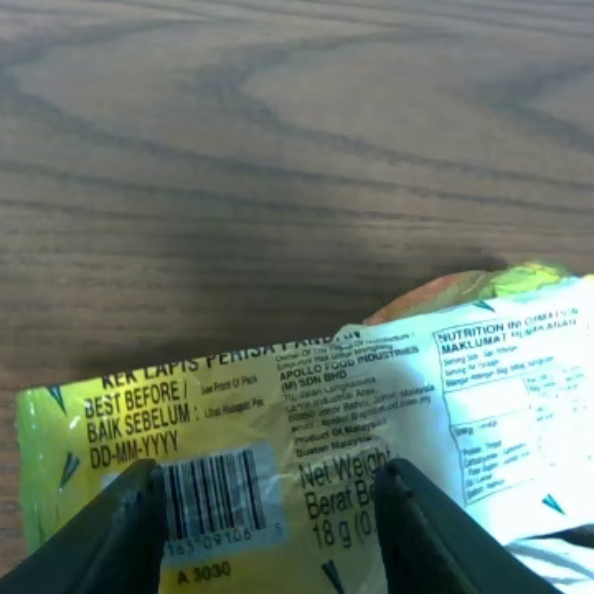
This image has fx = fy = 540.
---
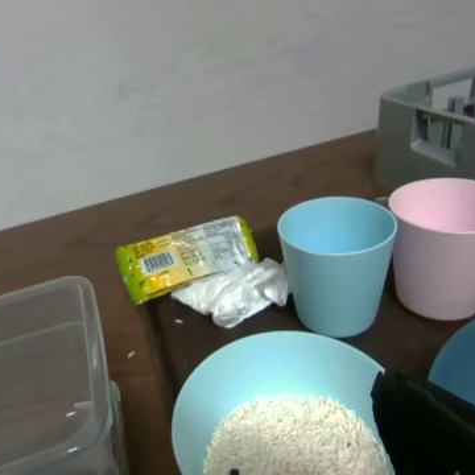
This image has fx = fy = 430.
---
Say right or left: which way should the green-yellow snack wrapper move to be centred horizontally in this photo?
right
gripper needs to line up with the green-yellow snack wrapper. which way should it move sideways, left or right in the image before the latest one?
right
